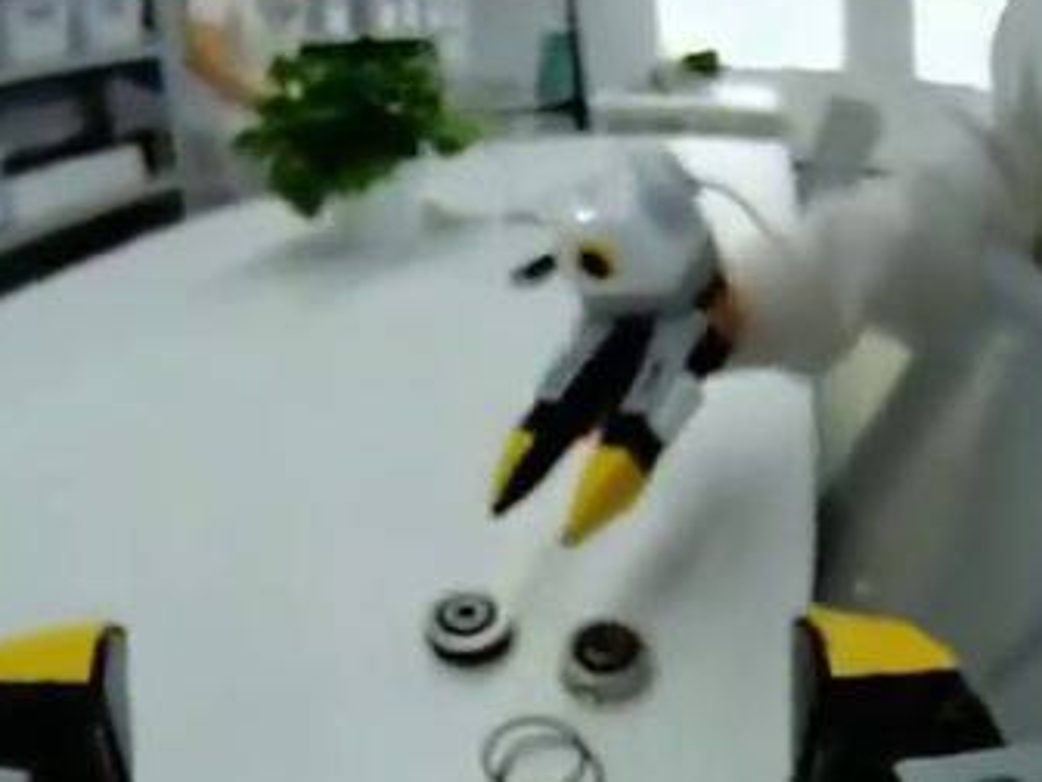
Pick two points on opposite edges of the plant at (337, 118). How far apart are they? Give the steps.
True size ≈ 29.2 cm
Opposite edges: (251, 157), (438, 73)
Size in the image = √((438 - 251)² + (157 - 73)²) = 205 px
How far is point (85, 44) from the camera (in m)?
1.940
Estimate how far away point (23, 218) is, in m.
2.104
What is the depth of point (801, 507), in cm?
36.4
